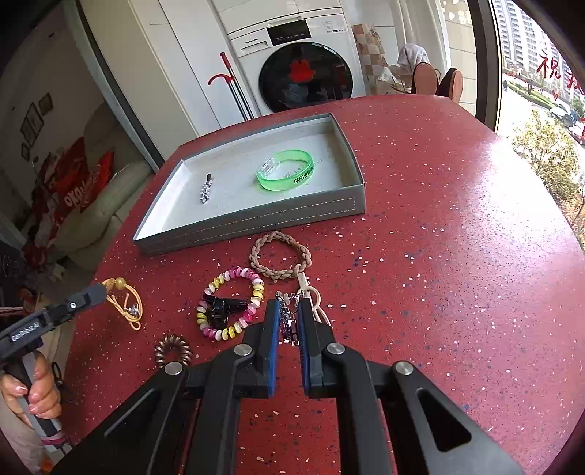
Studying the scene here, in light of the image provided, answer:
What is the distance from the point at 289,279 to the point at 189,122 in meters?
1.028

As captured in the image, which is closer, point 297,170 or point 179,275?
point 179,275

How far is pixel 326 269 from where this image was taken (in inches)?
7.41

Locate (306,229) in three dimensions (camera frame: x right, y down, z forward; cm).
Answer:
(2.0, -2.0, 22.2)

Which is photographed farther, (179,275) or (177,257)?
(177,257)

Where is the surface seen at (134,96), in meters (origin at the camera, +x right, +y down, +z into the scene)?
(-0.728, -0.737, 0.699)

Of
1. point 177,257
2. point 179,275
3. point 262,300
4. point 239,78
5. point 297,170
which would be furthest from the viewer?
point 239,78

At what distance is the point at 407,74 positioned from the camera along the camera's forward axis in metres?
0.636

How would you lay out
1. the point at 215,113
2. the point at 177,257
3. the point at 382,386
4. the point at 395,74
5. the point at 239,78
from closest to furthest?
the point at 382,386, the point at 177,257, the point at 395,74, the point at 239,78, the point at 215,113

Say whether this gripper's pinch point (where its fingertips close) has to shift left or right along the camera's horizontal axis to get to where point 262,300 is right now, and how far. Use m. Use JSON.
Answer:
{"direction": "left", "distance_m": 0.021}

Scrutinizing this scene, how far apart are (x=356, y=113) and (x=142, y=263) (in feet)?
1.509

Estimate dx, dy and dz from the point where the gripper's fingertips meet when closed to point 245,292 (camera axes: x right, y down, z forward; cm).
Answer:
(-3.7, 0.2, 6.9)

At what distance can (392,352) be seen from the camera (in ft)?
0.430

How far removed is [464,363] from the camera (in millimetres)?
105

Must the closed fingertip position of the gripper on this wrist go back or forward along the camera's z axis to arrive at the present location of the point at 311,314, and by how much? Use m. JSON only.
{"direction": "back", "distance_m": 0.024}

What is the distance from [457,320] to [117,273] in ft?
1.425

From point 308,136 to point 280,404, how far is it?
367mm

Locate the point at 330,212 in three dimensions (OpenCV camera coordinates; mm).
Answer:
(42, -36, 210)

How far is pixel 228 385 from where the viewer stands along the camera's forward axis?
6.2 centimetres

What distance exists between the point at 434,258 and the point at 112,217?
46.24 inches

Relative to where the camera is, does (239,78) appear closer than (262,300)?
No

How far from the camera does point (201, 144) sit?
0.504 meters

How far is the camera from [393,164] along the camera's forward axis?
246 millimetres

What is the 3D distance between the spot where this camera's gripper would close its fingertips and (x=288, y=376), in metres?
0.056

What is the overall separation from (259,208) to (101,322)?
29.1 centimetres

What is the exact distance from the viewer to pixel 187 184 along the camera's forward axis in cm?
36.9

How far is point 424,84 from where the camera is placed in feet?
1.744
